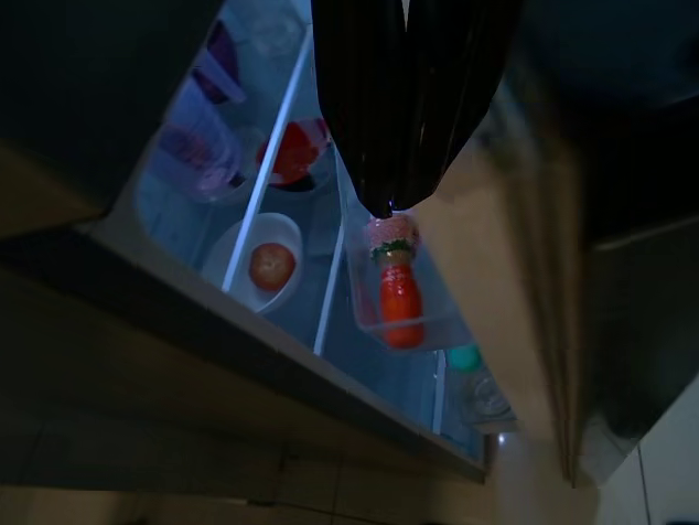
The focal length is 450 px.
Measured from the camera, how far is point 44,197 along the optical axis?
0.288 feet

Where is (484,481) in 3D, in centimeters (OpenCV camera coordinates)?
(26.1, 42.2, 86.5)

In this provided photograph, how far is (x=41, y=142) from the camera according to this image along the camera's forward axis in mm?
81

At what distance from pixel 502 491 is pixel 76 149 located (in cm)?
95.6

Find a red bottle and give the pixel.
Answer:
(399, 300)

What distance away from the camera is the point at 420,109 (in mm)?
74

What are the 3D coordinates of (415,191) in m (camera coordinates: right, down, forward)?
(0.014, -0.015, 0.095)

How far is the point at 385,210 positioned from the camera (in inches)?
4.09

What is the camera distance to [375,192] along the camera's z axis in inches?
3.81

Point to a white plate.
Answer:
(271, 266)

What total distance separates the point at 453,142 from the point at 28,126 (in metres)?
0.076

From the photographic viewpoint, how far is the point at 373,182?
93mm

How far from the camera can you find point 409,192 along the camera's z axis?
9.6cm

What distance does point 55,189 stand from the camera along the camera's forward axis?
85 millimetres
